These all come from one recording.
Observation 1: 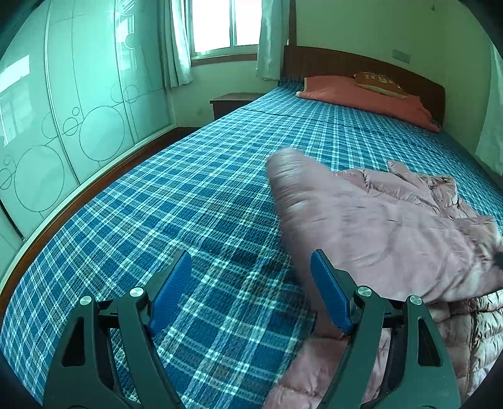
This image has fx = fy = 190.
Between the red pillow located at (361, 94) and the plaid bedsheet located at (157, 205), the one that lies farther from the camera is the red pillow.
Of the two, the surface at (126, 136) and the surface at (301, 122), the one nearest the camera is the surface at (301, 122).
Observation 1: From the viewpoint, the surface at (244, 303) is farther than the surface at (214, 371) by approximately 2.0 inches.
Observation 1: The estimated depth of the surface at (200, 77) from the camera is 62.7 inches.
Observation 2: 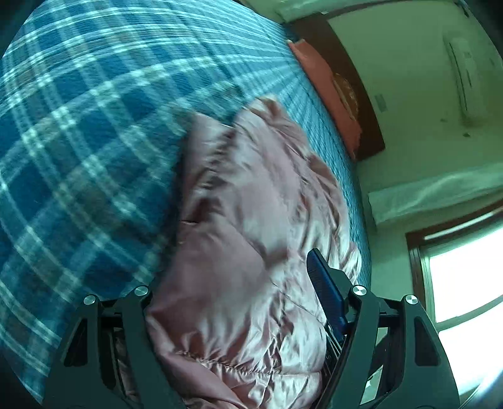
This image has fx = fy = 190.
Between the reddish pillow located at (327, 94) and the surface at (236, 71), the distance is 47.2 inches.
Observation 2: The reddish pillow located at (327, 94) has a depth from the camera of 44.0 inches.
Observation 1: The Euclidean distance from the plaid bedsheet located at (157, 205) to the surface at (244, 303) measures 7.7 inches.
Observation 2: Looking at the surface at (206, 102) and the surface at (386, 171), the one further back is the surface at (386, 171).
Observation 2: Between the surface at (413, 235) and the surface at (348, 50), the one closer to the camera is the surface at (413, 235).
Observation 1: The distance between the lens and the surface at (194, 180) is 12.5 inches.
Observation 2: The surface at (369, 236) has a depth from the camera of 45.1 inches.
